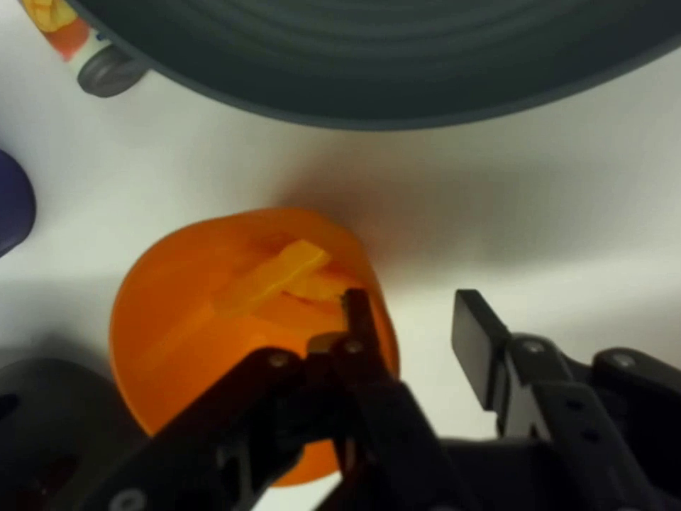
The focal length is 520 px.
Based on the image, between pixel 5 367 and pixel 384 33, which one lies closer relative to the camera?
pixel 384 33

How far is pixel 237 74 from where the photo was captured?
14.5cm

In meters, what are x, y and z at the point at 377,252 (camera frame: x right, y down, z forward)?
(0.014, -0.001, 0.206)

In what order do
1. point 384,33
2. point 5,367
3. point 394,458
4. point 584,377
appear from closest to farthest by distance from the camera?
1. point 394,458
2. point 584,377
3. point 384,33
4. point 5,367

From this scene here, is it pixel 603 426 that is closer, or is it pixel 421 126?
pixel 603 426

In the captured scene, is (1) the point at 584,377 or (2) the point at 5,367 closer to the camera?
(1) the point at 584,377

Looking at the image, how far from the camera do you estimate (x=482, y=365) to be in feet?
0.47

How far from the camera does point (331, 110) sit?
5.42 inches

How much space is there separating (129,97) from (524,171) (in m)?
0.16

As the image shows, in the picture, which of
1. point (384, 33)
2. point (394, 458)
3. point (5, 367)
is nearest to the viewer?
point (394, 458)

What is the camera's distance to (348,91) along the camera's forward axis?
144mm

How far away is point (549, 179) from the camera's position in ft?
0.61

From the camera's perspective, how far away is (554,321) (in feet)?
0.66

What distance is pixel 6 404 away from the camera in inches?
8.00

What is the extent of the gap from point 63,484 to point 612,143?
0.750 ft

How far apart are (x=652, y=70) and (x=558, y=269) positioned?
0.233 feet

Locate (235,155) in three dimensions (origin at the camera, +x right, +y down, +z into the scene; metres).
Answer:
(-0.042, -0.040, 0.208)

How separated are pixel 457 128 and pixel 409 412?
12.3 centimetres

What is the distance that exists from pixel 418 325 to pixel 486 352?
0.07 metres

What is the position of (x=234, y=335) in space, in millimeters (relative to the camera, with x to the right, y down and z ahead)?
(-39, 29, 189)

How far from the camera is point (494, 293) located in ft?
0.66

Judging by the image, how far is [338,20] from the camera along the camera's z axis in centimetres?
15.9

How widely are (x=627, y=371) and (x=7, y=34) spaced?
0.842ft
